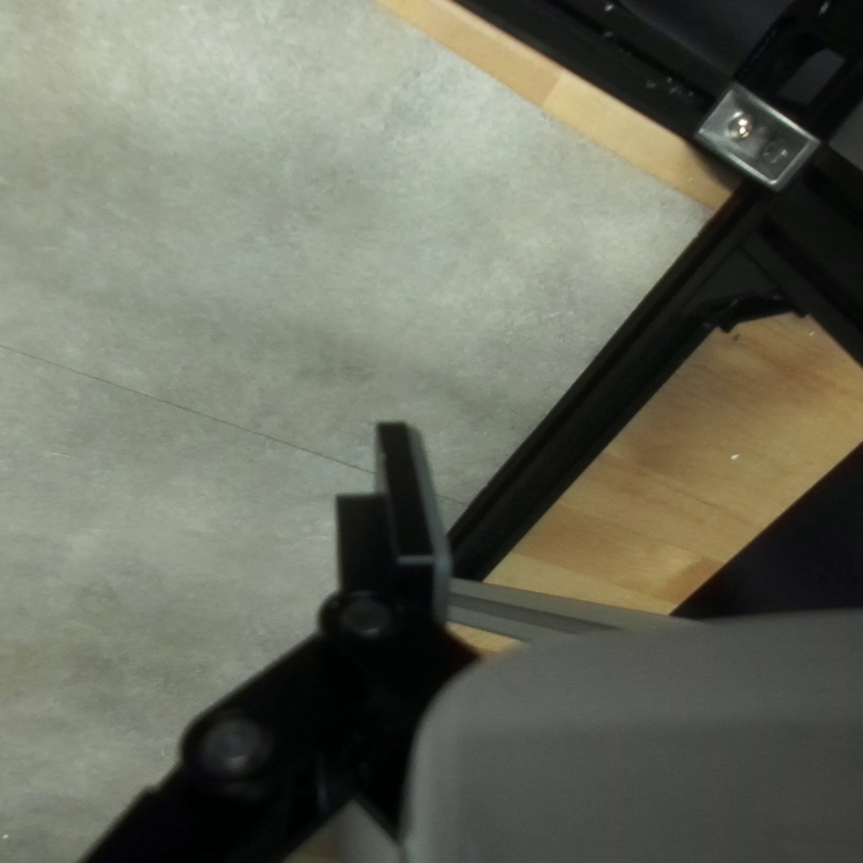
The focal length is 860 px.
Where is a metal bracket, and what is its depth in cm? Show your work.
Pixel: (749, 133)
Edge pixels: (713, 108), (800, 168)
Size in the image = √((800 − 713)² + (168 − 108)²) = 106 px
True size ≈ 3.5 cm
Distance from the camera = focal length × true size / size in the image = 860 × 3.5 / 106 = 28.4 cm
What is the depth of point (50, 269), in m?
0.308
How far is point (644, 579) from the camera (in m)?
0.455
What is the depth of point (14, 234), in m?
0.298
